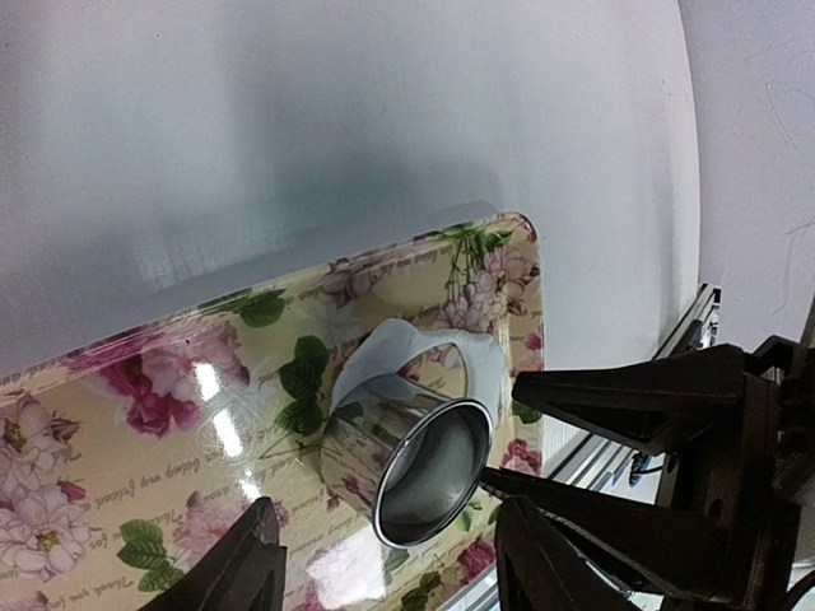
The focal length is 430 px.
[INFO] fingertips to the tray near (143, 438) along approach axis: 0.8 in
